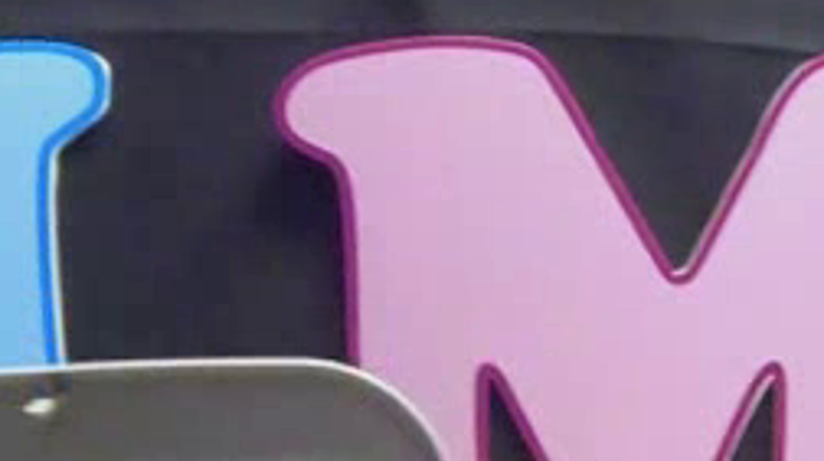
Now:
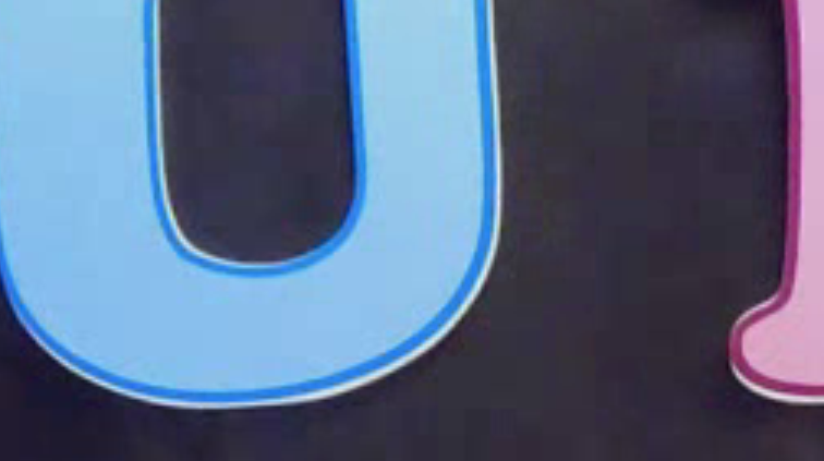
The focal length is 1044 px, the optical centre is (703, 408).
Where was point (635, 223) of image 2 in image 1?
hidden
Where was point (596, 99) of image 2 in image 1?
[154, 326]
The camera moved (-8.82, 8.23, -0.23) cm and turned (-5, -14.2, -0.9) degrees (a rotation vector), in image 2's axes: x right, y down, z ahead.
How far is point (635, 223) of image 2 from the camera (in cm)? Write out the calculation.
Match in image 1: hidden, so can't triangulate
Estimated depth ≈ 50.0 cm
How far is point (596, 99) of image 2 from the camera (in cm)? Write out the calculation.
Match in image 1: (154, 326)
Lens distortion: too large to triangulate
Estimated depth ≈ 48.2 cm
